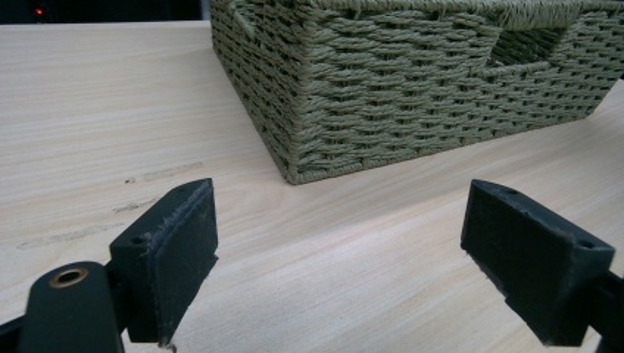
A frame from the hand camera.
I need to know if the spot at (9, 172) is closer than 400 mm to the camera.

yes

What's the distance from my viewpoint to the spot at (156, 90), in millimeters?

304 mm

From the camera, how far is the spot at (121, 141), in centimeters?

24.6 cm

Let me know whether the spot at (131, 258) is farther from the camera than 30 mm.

yes

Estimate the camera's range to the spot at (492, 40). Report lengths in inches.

9.0 in

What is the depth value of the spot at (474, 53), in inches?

9.0 in

